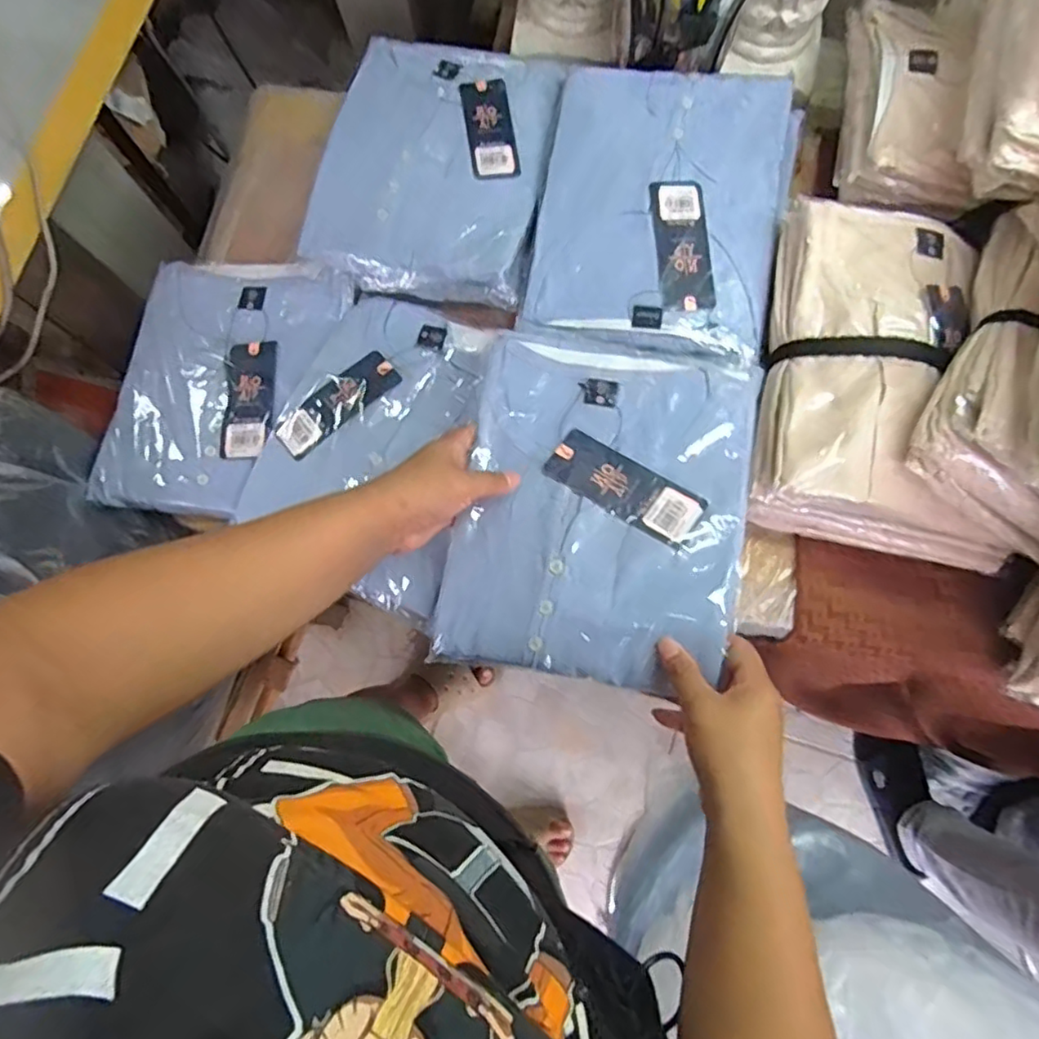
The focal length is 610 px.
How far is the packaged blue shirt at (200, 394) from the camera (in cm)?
57.6
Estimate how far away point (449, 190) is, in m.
0.570
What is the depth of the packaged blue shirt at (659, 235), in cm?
54.7
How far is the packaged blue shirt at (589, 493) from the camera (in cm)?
46.0
